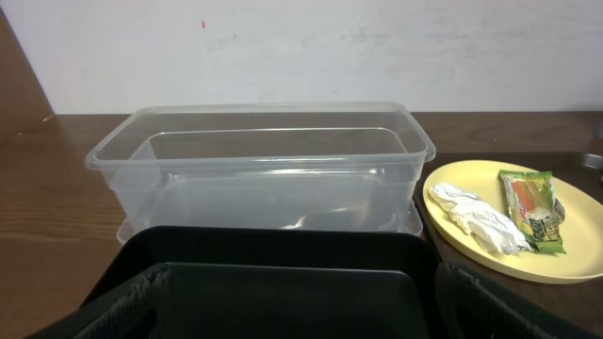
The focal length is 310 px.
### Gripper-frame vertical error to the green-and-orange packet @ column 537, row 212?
down: 117 mm

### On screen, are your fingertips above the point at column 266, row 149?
no

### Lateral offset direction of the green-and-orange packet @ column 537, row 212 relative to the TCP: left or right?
right

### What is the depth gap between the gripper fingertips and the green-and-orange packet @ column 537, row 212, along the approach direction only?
roughly 210 mm

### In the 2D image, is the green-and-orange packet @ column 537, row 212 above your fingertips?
yes

